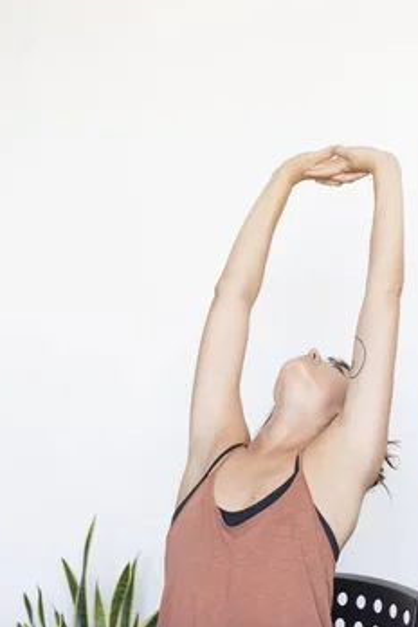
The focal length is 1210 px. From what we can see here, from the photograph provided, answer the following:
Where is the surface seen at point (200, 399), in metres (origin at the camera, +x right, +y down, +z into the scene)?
(-0.02, 0.20, 2.76)

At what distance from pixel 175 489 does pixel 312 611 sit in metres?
1.26

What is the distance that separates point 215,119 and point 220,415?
3.91 feet

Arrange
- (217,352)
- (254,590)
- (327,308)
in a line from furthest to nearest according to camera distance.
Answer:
(327,308)
(217,352)
(254,590)

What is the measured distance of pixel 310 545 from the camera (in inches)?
94.6

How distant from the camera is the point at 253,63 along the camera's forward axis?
3616mm

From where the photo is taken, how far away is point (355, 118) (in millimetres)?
3555

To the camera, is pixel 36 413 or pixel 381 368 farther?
pixel 36 413

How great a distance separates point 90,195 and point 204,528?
1.49 m

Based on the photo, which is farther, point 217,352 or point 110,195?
point 110,195

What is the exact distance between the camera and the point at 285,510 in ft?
7.95

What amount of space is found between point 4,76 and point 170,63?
507 millimetres

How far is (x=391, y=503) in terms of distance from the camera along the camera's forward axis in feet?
11.4

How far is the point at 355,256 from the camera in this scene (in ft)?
11.6

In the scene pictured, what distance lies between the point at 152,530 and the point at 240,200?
3.30 feet

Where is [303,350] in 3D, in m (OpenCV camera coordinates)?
(0.28, 0.11, 3.54)

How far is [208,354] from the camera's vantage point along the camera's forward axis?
279 centimetres

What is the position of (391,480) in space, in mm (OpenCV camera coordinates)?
(531, 484, 3481)

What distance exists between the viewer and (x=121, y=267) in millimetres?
3625

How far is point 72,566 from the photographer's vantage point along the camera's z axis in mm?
3576

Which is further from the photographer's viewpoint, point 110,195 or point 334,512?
point 110,195

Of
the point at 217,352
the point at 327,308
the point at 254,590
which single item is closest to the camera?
the point at 254,590

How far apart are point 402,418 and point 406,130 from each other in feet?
2.74
